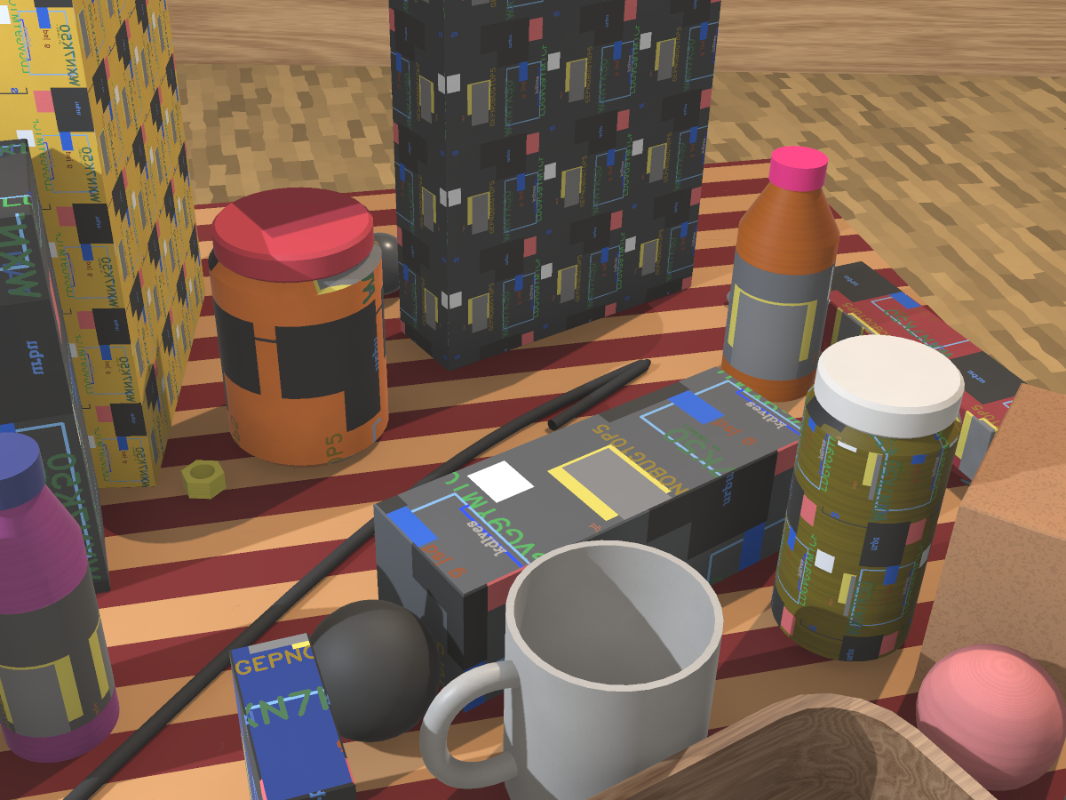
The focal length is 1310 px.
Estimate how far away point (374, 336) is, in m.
0.669
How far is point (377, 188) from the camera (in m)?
2.758
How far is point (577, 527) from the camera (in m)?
0.550
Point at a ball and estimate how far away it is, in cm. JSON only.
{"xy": [993, 715], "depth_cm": 49.3}
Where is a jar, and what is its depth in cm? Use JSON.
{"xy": [866, 495], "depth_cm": 52.4}
